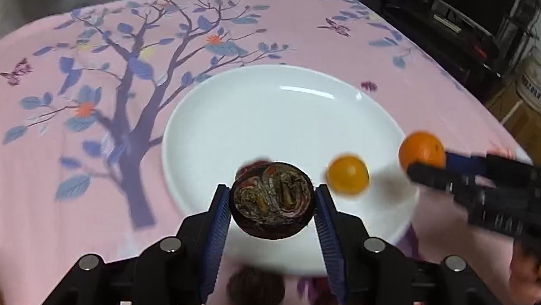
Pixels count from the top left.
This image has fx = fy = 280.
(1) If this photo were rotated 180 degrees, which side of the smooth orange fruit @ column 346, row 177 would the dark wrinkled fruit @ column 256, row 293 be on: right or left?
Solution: right
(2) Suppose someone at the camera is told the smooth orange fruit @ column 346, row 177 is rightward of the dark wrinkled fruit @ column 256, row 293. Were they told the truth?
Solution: yes
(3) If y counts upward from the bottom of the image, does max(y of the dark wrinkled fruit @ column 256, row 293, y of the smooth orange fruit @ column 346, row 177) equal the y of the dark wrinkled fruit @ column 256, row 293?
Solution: no
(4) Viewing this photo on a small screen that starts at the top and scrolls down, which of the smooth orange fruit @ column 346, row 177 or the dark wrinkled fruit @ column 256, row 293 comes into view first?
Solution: the smooth orange fruit
